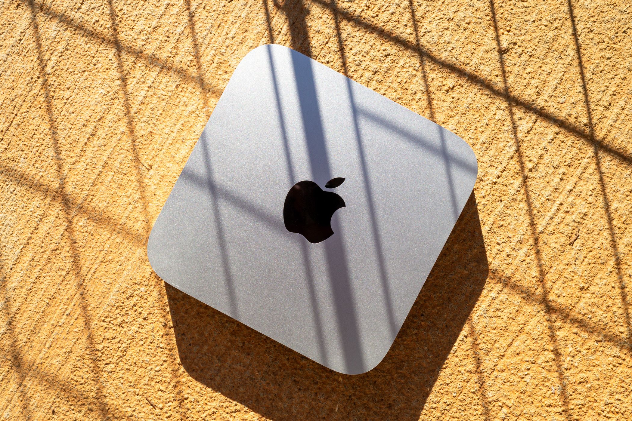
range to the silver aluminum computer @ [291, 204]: 16.1 in
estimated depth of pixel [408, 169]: 16.2 in
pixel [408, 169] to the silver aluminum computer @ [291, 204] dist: 3.6 in
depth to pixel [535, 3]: 17.9 in
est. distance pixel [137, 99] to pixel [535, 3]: 13.2 in
